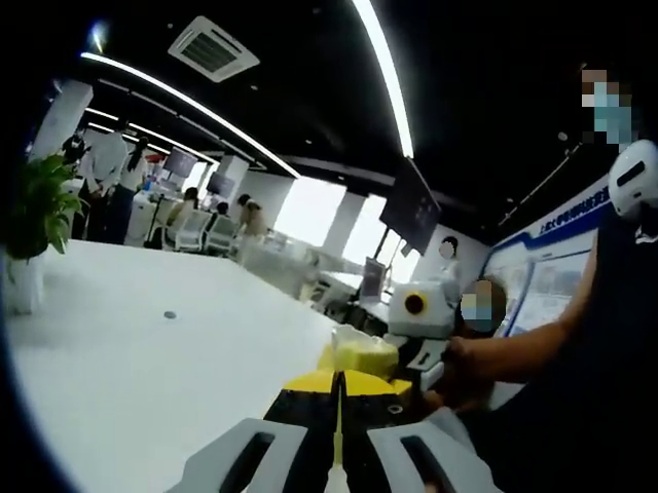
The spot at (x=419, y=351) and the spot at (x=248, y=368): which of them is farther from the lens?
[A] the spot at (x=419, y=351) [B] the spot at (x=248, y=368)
B
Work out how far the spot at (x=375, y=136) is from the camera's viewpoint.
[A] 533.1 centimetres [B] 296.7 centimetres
B
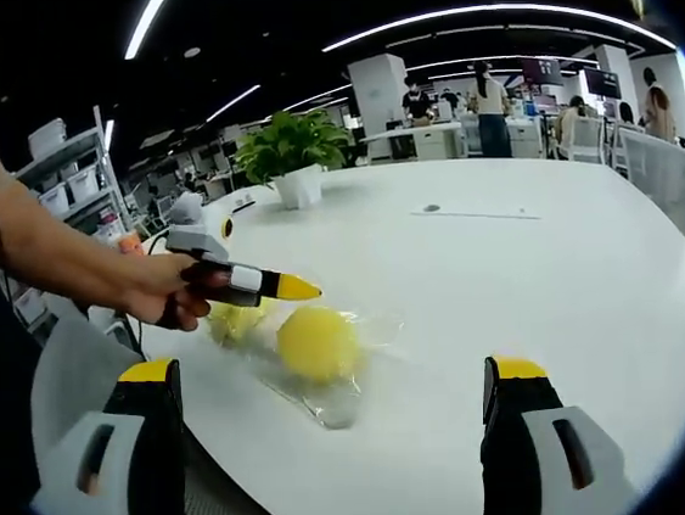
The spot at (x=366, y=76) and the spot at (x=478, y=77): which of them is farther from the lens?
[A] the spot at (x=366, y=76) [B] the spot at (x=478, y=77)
A
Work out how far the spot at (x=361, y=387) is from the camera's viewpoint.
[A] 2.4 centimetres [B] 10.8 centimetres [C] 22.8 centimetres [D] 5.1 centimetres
C
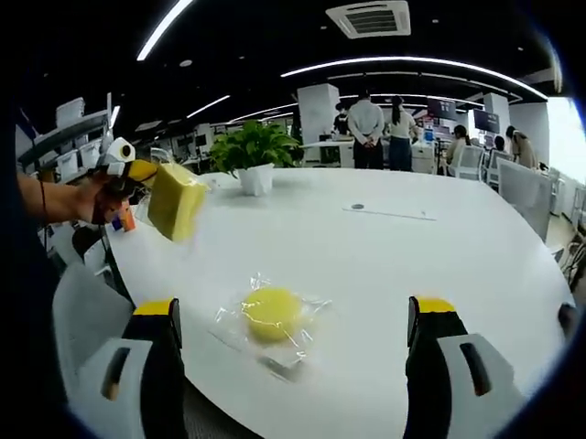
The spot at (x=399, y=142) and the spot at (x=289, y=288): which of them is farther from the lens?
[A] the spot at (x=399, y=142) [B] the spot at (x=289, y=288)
A
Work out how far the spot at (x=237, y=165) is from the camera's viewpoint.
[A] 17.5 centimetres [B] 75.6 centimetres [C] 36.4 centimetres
B
